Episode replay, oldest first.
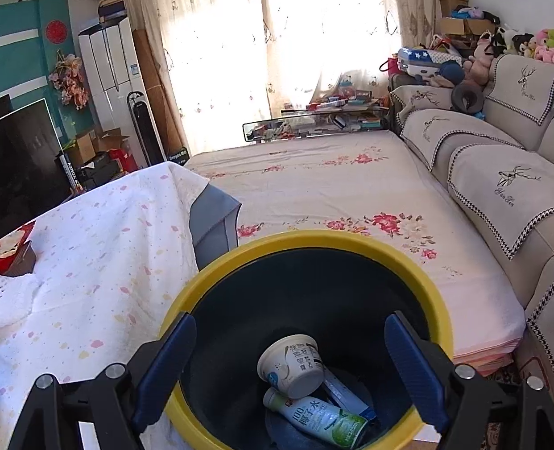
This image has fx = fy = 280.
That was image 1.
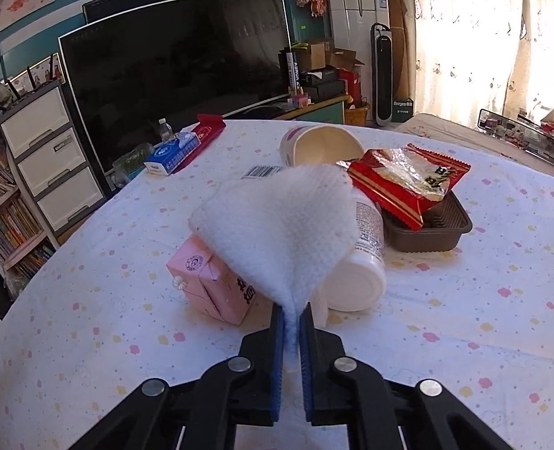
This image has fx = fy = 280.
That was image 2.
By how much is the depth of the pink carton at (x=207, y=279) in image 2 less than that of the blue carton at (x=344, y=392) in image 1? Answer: 18.3 centimetres.
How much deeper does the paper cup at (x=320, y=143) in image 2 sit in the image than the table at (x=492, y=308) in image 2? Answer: 7.5 centimetres.
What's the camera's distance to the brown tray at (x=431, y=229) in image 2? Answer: 17.2 centimetres.
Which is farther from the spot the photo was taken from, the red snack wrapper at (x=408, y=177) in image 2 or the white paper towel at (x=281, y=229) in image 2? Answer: The red snack wrapper.
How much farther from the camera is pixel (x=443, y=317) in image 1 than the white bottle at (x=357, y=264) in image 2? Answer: 3.0 centimetres.
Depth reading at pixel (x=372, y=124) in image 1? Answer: 211.7 centimetres.
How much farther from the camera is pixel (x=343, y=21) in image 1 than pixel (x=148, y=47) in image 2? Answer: 81.8 centimetres.
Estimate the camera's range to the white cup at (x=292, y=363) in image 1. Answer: 30.5 centimetres.
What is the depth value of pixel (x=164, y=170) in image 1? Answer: 36.2 centimetres.
